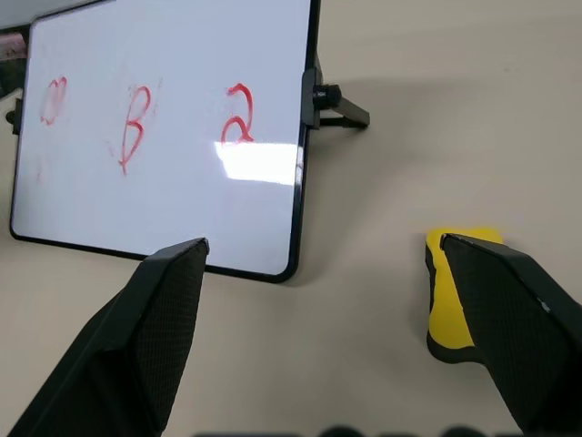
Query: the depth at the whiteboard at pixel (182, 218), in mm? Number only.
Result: 235
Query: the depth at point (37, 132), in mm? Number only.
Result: 293
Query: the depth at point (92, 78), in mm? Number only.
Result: 270
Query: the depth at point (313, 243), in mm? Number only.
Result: 220
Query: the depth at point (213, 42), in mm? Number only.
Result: 226
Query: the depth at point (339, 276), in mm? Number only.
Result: 203
